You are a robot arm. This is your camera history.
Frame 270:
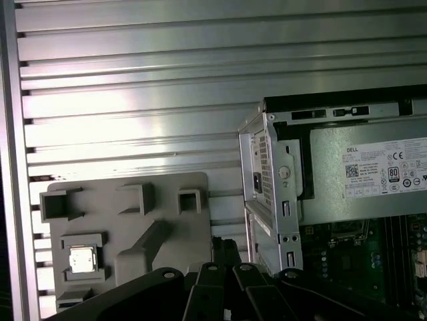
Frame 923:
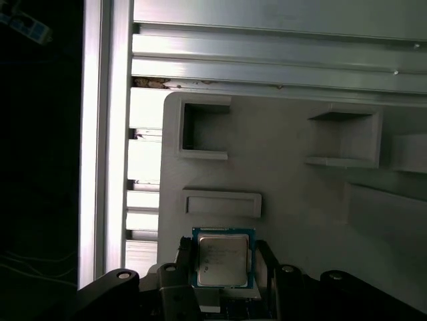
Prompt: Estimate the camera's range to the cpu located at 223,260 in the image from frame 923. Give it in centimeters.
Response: approx. 15.5 cm

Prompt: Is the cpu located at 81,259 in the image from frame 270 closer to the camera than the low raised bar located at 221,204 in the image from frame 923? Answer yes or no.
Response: no

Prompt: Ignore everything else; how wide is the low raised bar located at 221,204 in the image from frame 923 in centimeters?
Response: approx. 1.8 cm

